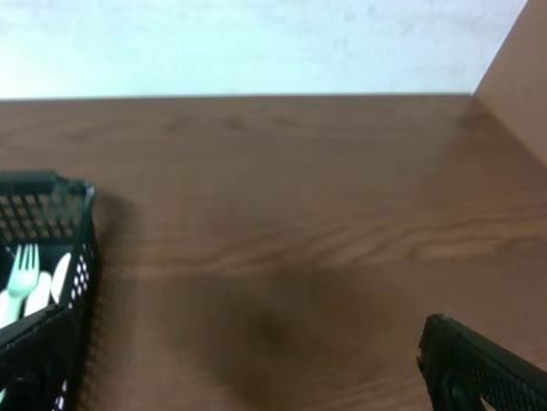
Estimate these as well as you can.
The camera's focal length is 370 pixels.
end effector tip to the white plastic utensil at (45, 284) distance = 32 centimeters
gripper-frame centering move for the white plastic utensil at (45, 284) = left 19 centimeters / down 14 centimeters
